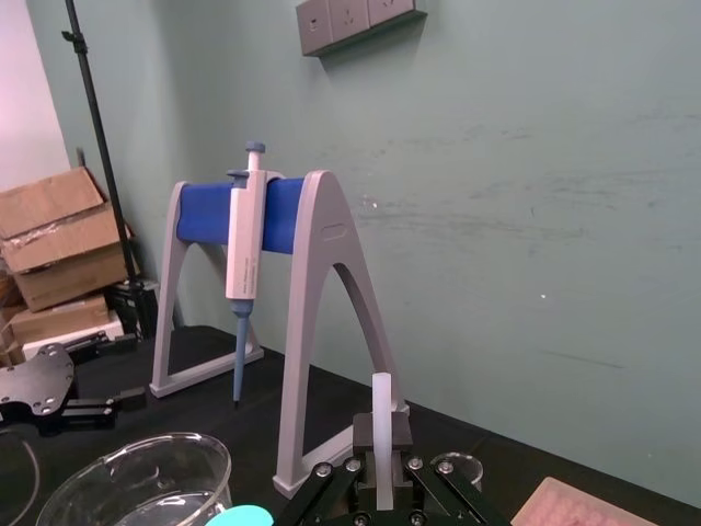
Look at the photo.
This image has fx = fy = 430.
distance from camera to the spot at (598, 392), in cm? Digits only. 60.8
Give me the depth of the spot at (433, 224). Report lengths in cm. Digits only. 73.3
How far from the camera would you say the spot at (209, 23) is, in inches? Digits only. 41.0
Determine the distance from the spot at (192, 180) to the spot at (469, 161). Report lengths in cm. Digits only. 92.3
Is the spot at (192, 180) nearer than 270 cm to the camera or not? Yes.
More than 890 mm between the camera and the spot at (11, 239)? Yes.
